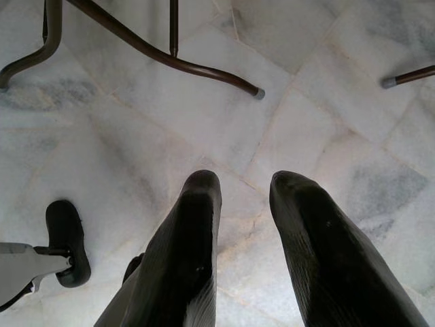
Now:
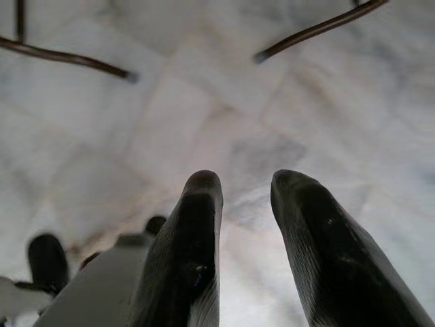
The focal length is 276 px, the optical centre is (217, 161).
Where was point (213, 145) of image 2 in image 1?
[337, 170]
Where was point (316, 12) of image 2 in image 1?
out of view
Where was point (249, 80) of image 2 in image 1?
[372, 104]
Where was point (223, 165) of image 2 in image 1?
[347, 191]
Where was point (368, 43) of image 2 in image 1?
out of view
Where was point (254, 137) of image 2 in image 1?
[379, 165]
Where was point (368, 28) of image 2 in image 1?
out of view
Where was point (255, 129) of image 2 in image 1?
[380, 156]
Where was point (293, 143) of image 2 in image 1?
[417, 174]
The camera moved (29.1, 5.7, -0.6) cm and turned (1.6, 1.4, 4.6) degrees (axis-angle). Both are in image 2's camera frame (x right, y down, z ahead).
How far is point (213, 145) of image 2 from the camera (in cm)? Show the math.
Match in image 1: (337, 170)
Lens distortion: small
Corrected for the turn = (337, 170) rotated by (-1.6, -1.4, -4.6) degrees = (330, 168)
Parallax in x = 330 - 213 = 117 px
Pixels from centre = 330 - 217 = 113 px
Depth = (focal length × move right - pixels from centre × move ahead) / parallax = (276 × 29.1 - 113 × (-0.6)) / 117 = (8031.6 - (-67.8)) / 117 = 8099.4 / 117 = 69.2 cm
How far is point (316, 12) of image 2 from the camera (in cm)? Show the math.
Match in image 1: out of view, so can't triangulate
Depth ≈ 81.2 cm
